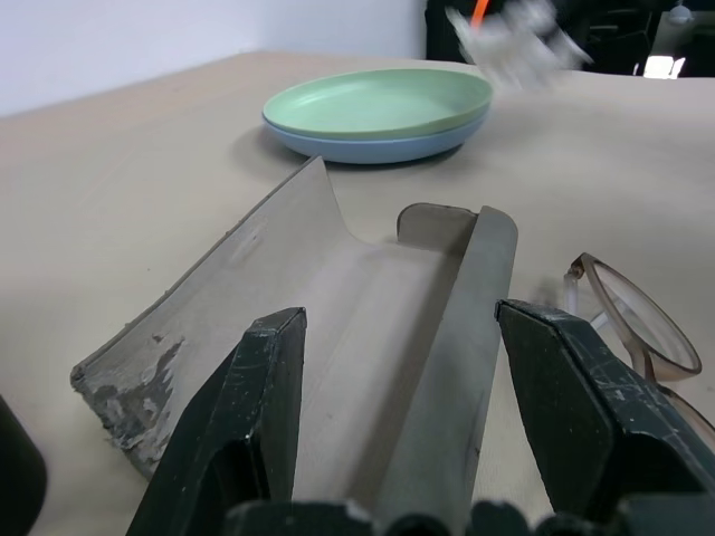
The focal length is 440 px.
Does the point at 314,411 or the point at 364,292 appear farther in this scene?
the point at 364,292

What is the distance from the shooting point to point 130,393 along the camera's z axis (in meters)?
0.097

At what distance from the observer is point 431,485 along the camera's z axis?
3.46 inches

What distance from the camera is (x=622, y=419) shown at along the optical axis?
0.198 feet

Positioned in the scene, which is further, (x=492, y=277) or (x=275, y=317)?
(x=492, y=277)

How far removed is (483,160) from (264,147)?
0.165 meters

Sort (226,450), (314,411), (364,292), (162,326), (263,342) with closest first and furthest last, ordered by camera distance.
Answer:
(226,450) < (263,342) < (162,326) < (314,411) < (364,292)

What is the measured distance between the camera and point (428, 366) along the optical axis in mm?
111

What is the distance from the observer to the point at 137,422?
10.0cm

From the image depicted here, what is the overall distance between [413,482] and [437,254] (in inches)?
4.97

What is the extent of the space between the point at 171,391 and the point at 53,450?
6.1 cm

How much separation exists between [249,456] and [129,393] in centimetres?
5.1

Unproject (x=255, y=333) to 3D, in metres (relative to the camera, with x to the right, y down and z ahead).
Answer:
(-0.020, 0.012, 0.085)

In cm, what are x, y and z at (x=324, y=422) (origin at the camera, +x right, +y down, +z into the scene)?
(-1.0, 4.7, 13.5)

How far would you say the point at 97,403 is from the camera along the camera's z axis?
89 mm

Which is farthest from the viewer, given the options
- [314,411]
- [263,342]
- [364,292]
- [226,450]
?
[364,292]

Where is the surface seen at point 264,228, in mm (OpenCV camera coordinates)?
(-32, -14, 150)

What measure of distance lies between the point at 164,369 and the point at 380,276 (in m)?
0.104

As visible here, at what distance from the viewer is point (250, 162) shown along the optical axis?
1.051 ft

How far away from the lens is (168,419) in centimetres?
10.8

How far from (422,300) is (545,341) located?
9.9cm

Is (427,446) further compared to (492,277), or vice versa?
(492,277)

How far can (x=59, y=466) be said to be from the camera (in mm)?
131
